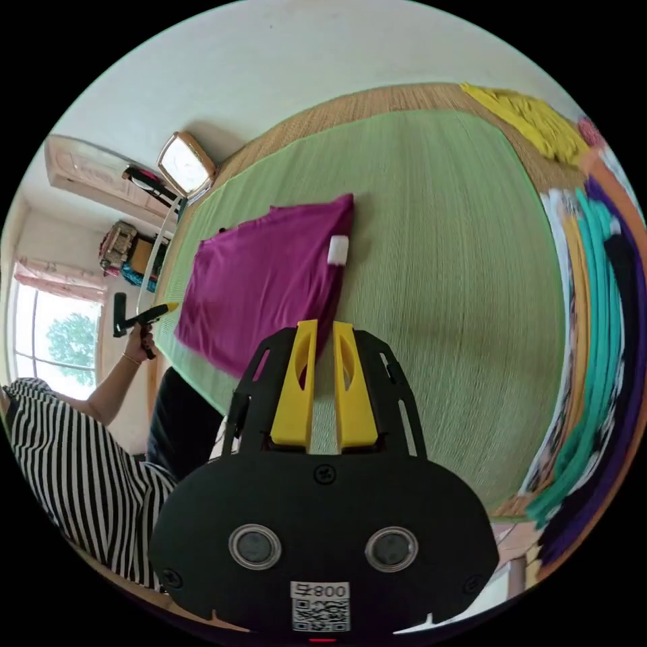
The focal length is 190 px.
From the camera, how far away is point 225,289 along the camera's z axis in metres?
0.336

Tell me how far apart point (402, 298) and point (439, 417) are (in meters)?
0.121

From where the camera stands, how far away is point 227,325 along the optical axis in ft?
1.024

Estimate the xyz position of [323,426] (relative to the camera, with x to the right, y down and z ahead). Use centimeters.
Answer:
(-0.2, 11.3, 19.8)

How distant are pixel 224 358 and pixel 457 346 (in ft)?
1.084

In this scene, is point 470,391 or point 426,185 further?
point 426,185

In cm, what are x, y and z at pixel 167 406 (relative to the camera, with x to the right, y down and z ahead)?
(-40.1, 19.8, 35.4)

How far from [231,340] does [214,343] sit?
5.7cm

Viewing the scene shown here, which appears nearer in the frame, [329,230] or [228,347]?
[329,230]

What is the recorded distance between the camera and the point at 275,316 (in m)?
0.254

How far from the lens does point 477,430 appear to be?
12.2 centimetres

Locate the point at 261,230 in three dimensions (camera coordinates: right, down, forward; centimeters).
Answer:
(-11.5, -17.4, 30.0)

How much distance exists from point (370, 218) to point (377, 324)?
5.32 inches

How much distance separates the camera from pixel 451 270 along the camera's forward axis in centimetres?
15.8

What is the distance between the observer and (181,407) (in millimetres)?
369

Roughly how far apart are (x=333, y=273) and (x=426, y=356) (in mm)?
134

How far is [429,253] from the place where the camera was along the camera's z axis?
17.1cm

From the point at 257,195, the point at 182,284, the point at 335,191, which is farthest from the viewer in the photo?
the point at 182,284

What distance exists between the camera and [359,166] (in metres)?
0.232

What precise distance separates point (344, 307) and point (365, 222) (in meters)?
0.113

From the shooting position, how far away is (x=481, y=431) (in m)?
0.120

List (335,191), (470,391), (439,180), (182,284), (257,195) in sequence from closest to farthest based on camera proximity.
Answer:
(470,391), (439,180), (335,191), (257,195), (182,284)

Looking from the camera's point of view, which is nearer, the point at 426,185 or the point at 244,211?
the point at 426,185
